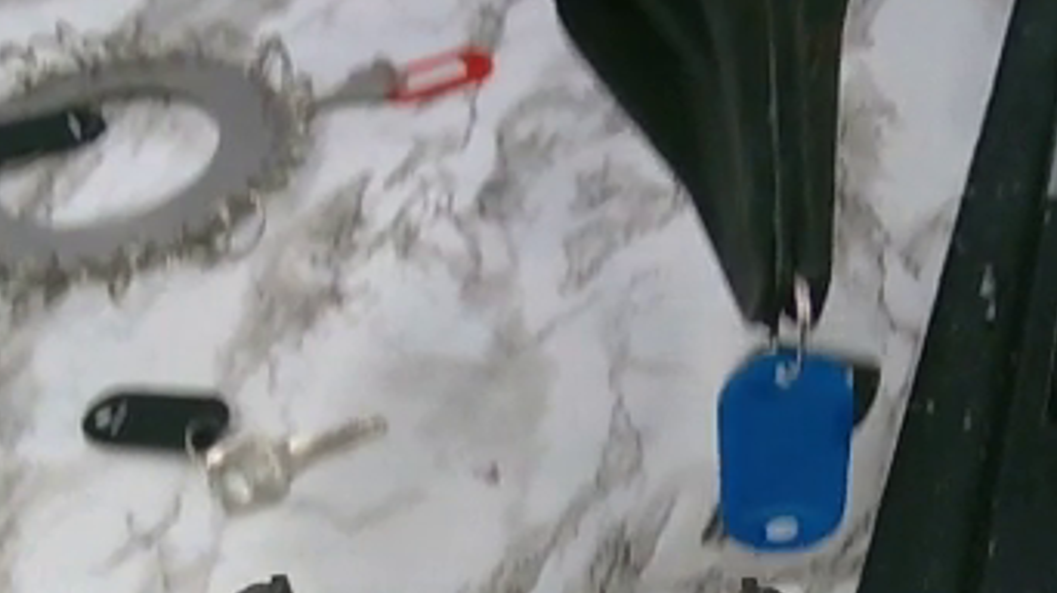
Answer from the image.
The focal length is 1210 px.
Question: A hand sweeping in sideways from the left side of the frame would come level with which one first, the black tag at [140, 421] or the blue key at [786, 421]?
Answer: the black tag

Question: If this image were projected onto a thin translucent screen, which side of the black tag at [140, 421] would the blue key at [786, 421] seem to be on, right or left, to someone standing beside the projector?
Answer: right

